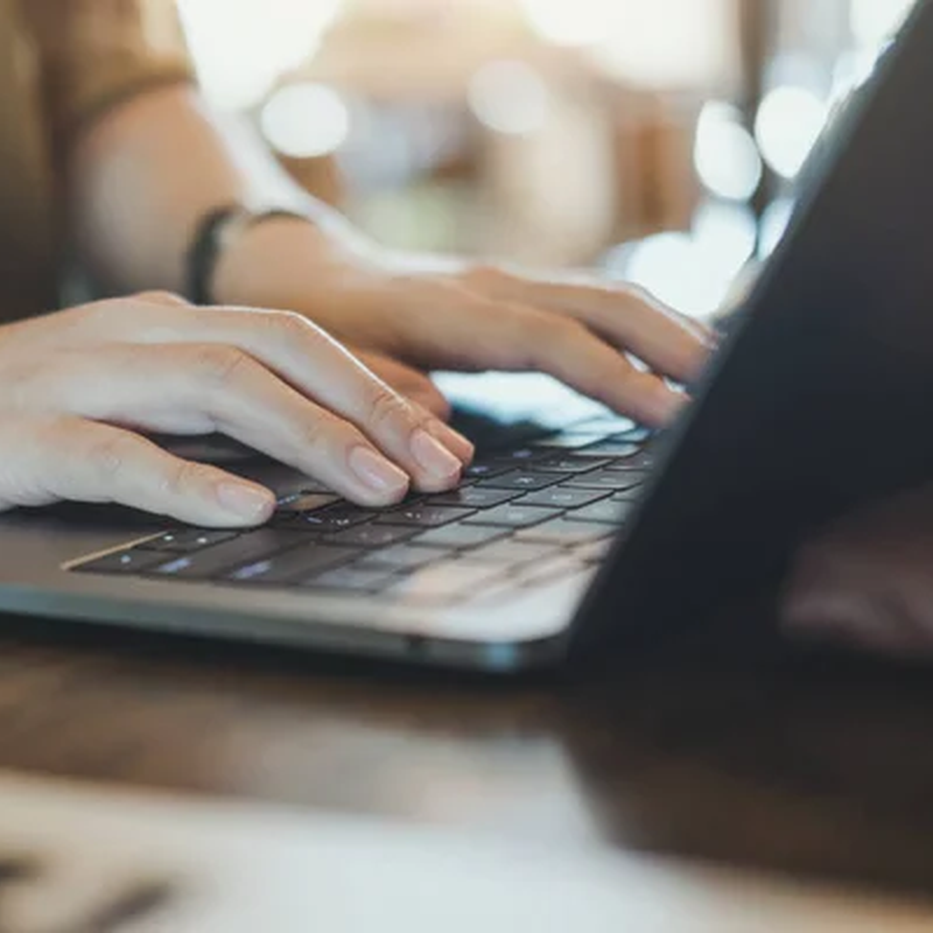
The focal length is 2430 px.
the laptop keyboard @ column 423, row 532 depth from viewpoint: 62 cm
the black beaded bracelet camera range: 103 cm
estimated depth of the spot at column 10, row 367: 73 cm
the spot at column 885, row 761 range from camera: 50 cm
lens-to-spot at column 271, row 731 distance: 53 cm
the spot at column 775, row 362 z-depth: 51 cm
